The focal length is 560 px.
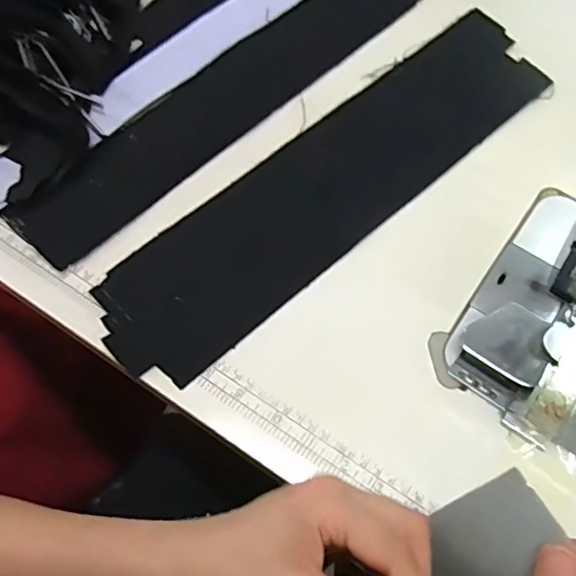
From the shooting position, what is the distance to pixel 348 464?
0.34m

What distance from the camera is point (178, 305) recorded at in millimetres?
391

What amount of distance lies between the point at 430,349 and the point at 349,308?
0.209ft

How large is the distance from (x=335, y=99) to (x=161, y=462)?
35.9 cm

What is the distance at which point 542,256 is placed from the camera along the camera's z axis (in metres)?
0.41

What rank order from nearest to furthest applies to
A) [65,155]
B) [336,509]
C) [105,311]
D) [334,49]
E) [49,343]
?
[336,509], [105,311], [65,155], [334,49], [49,343]

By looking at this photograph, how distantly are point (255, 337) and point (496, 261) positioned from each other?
186 millimetres

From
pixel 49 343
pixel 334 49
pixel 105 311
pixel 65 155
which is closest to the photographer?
pixel 105 311

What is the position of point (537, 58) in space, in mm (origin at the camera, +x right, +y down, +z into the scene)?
(217, -196, 489)

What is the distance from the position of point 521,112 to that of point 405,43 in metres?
0.12

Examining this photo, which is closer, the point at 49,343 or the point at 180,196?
the point at 180,196

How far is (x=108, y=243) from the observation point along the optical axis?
422 mm

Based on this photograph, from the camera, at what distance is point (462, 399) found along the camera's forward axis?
35.8 cm

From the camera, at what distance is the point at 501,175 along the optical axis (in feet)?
1.44

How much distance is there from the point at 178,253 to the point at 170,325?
0.06 meters

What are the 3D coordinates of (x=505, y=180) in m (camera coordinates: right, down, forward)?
(0.172, -0.083, 0.437)

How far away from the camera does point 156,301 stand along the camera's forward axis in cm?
39.3

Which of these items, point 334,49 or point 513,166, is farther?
point 334,49

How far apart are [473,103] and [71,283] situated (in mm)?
346

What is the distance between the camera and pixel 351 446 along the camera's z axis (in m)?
0.35

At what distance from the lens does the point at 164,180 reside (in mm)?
445

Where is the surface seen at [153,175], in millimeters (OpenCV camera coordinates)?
(-99, -82, 445)

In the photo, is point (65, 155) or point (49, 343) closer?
point (65, 155)
